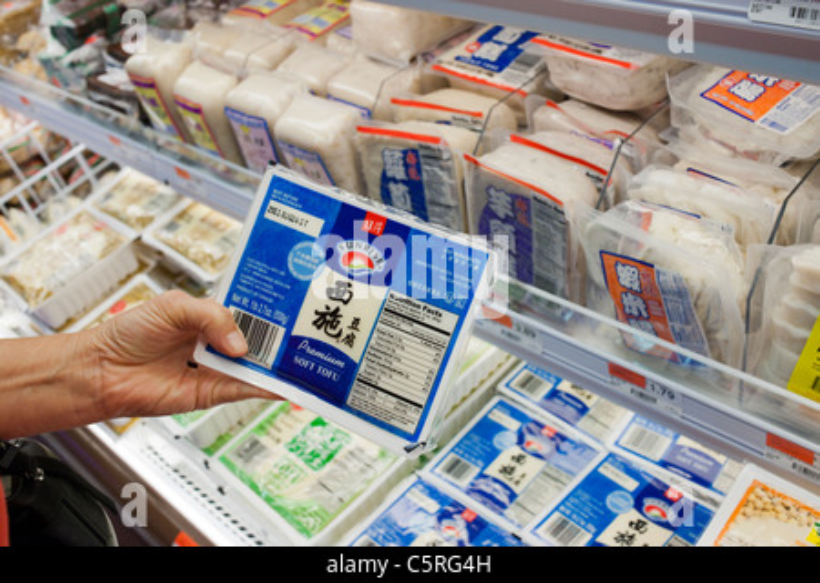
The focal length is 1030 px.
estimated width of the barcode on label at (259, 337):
1.0 inches.
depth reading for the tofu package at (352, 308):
22.1 inches.
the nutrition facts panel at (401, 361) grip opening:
1.6 inches.
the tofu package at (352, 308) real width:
5.6 inches.
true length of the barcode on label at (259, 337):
1.6 inches.
